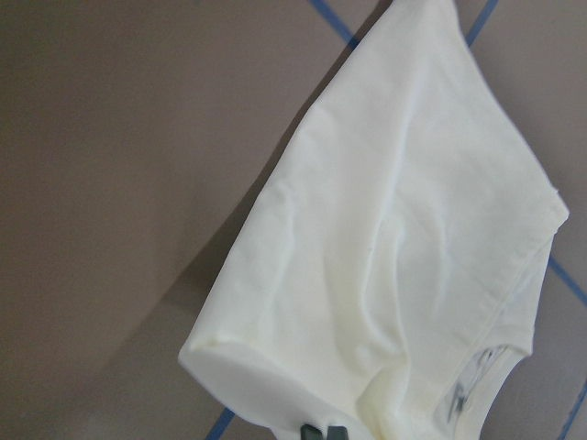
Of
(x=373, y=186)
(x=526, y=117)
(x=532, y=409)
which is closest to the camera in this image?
(x=373, y=186)

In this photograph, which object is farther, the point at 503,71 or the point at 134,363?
the point at 503,71

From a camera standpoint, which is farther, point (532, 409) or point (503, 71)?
point (532, 409)

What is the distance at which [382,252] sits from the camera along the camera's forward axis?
354mm

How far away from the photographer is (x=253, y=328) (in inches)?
11.77

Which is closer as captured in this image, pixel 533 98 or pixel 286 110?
pixel 286 110

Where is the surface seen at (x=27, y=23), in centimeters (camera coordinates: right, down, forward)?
(-15.9, -11.9, 25.4)

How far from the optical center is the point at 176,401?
1.004 feet

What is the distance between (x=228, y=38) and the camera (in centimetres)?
30.2

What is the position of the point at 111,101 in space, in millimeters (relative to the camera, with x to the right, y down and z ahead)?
(-118, -78, 275)

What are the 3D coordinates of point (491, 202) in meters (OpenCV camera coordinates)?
(0.190, -0.020, 0.410)

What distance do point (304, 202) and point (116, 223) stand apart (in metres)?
0.134

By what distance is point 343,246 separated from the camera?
33.7cm

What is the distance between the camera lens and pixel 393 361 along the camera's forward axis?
0.360 m

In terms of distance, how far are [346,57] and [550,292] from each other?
33.8cm

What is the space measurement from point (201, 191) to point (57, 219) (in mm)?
92

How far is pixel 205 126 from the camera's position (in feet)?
0.987

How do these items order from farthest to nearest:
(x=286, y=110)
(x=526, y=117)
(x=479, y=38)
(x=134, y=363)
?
(x=526, y=117)
(x=479, y=38)
(x=286, y=110)
(x=134, y=363)

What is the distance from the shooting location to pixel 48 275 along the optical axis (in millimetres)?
269

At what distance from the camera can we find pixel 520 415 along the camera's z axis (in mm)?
459

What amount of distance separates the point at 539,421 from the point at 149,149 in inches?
19.49

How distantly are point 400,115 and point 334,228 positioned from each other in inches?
4.41

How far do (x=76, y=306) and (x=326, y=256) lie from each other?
0.178 meters
